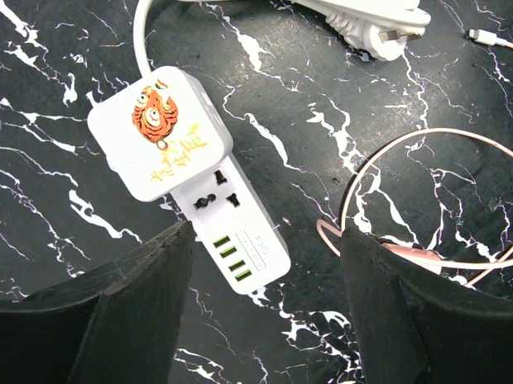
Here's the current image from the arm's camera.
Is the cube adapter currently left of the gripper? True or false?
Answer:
True.
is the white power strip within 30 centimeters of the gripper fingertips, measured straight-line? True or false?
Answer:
True.
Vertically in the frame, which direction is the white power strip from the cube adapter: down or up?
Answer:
Down.
